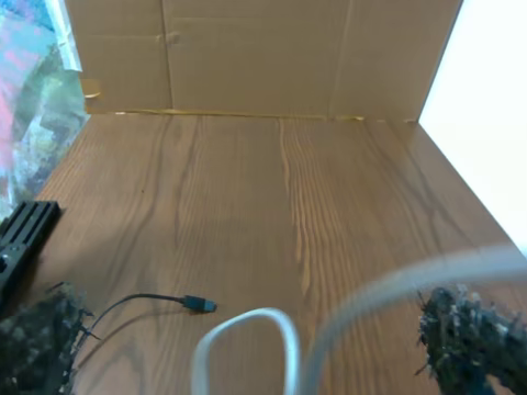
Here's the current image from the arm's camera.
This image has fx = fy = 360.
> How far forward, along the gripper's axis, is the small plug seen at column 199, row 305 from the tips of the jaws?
That'd be 11.1 in.
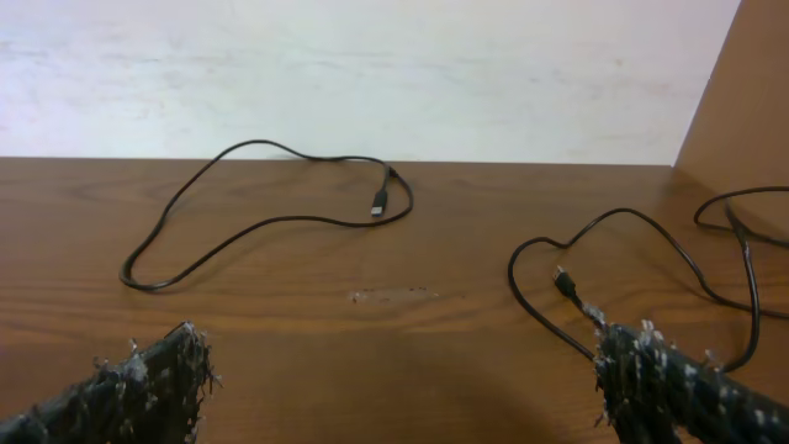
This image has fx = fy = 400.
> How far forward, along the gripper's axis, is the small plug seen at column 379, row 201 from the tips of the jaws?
That'd be 15.4 in.
